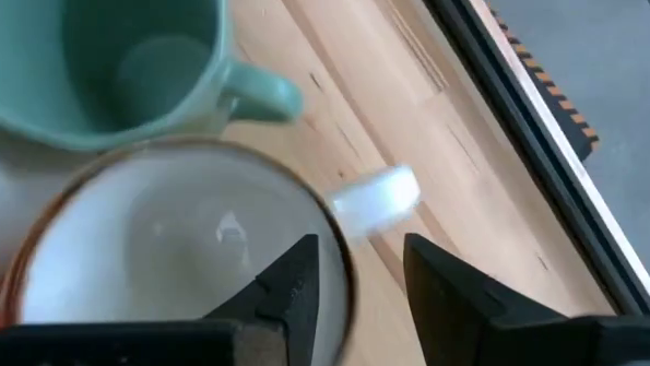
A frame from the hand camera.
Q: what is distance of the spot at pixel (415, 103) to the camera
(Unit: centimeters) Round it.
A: 28cm
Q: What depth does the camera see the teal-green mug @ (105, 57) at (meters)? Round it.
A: 0.18m
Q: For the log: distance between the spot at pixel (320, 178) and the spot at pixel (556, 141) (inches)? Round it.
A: 7in
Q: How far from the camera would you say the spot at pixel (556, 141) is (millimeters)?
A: 273mm
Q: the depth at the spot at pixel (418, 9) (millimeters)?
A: 279mm
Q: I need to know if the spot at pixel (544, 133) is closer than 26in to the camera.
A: yes
